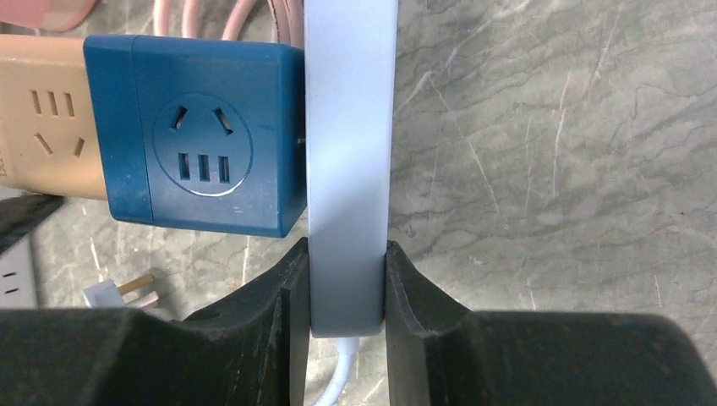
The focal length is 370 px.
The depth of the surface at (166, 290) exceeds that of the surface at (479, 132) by 8.2 cm.
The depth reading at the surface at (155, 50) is 10.3 cm.
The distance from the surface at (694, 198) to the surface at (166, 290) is 28.2 cm.
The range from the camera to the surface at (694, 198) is 13.5 cm.
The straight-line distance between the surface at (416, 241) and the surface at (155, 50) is 12.7 cm.
